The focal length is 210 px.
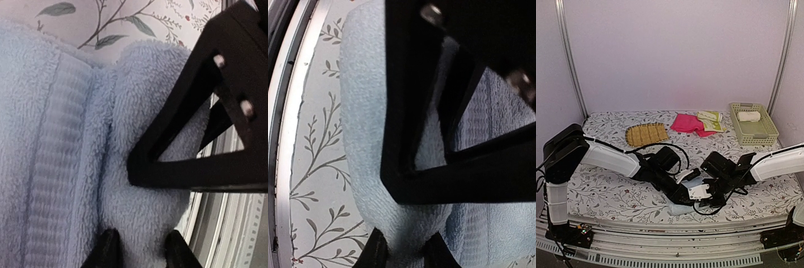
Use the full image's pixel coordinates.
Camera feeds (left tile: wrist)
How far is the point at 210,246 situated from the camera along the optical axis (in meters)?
0.17

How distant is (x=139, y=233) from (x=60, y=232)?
0.04 meters

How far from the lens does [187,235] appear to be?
0.568 ft

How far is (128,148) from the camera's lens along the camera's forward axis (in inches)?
3.57

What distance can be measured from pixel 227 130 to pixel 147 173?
0.17m

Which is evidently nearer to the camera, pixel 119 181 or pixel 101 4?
pixel 119 181

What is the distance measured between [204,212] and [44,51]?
0.19m

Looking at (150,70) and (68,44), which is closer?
(150,70)

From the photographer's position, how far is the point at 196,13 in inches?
8.12

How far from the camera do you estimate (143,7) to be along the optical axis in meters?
0.15

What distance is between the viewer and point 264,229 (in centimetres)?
25.8

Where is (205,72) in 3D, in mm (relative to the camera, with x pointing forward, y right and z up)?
(73, 27, 23)

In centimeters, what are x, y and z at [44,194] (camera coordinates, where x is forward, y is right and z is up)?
(8.4, -4.0, -2.7)

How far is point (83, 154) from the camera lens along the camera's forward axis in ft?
0.31

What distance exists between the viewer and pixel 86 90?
99mm

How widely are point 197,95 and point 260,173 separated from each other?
0.04 metres

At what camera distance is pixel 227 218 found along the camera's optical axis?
0.19 m

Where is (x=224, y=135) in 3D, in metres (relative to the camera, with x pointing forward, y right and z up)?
(0.216, 0.100, -0.001)

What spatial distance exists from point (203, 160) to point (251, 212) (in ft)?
0.75

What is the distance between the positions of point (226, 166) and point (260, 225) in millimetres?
280
